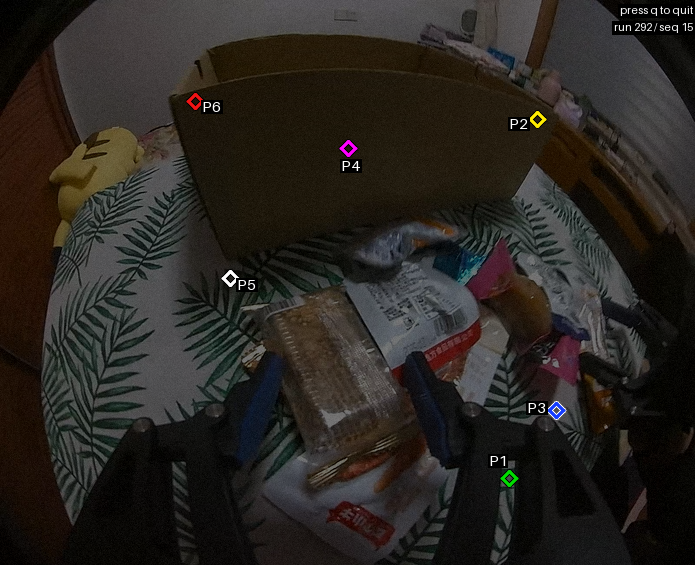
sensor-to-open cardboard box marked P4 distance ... 5.3 inches
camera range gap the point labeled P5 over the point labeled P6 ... 3.7 inches
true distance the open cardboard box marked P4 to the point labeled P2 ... 7.0 inches
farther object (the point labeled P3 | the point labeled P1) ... the point labeled P3
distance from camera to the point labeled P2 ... 5.9 inches
